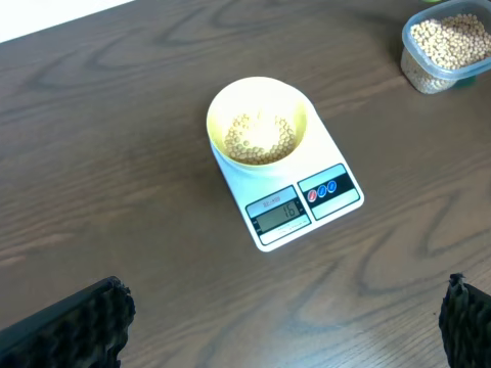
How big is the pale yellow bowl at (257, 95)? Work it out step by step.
Real size ~ 11.8 cm
Edges: (209, 107), (302, 138)
Size in pixels = sqrt((302 - 209)**2 + (138 - 107)**2) = 98 px
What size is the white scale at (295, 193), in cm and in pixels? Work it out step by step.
Real size ~ 20.6 cm
Edges: (239, 79), (314, 229)
Size in pixels = sqrt((314 - 239)**2 + (229 - 79)**2) = 168 px
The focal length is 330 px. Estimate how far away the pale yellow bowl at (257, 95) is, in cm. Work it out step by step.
Depth = focal length * real size / size in pixels = 330 * 11.8 / 98 = 39.7 cm
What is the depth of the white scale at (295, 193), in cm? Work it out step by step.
Depth = focal length * real size / size in pixels = 330 * 20.6 / 168 = 40.5 cm
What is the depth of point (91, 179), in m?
0.438
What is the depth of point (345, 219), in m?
0.436
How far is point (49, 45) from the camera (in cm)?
51.2
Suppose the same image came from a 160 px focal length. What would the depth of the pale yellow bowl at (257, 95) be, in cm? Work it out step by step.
Depth = focal length * real size / size in pixels = 160 * 11.8 / 98 = 19.3 cm
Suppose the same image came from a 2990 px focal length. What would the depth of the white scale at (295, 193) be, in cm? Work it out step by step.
Depth = focal length * real size / size in pixels = 2990 * 20.6 / 168 = 366.6 cm
